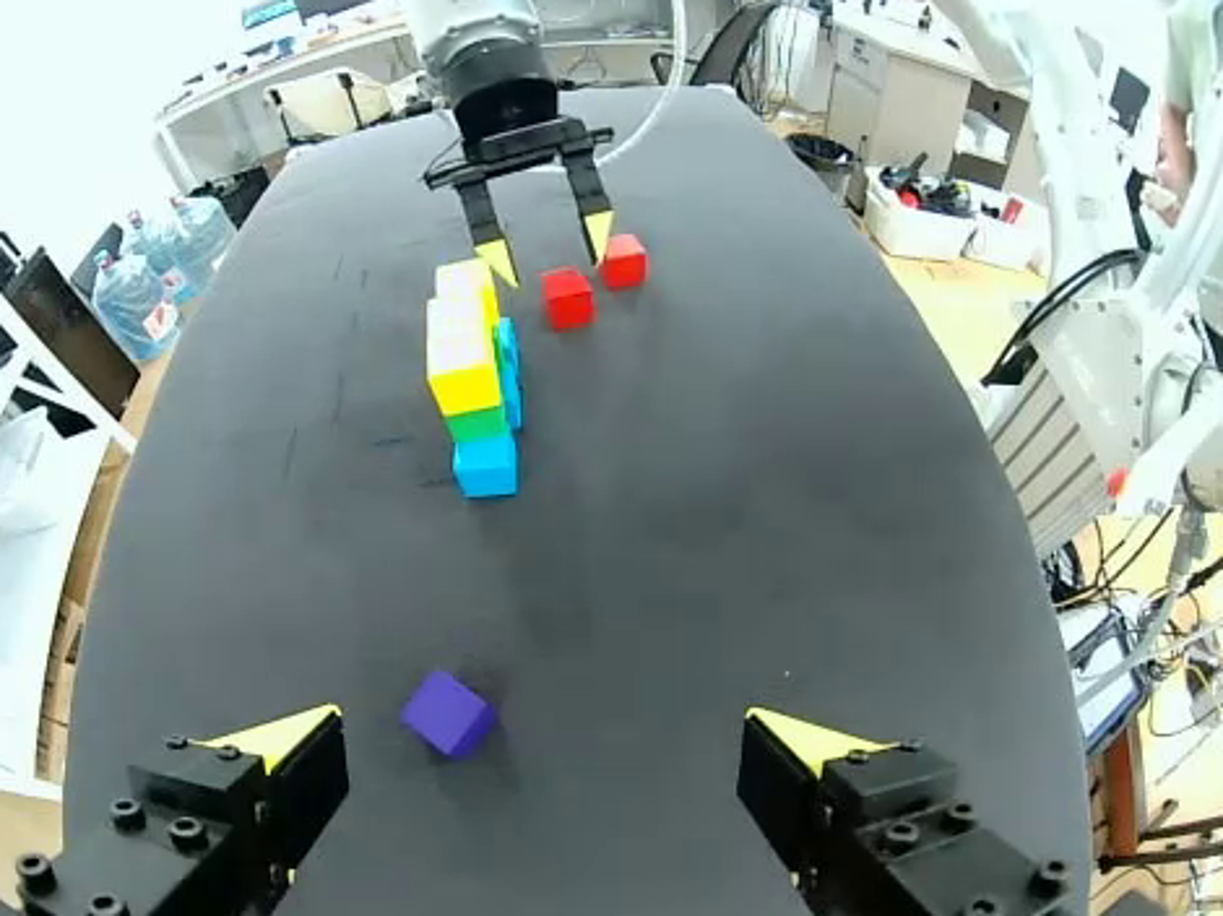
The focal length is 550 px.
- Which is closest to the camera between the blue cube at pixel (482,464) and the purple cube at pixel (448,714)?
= purple cube
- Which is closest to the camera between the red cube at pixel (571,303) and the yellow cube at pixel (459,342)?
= yellow cube
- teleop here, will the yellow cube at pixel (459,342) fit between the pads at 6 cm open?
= Yes
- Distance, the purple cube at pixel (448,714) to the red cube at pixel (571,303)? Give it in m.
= 0.275
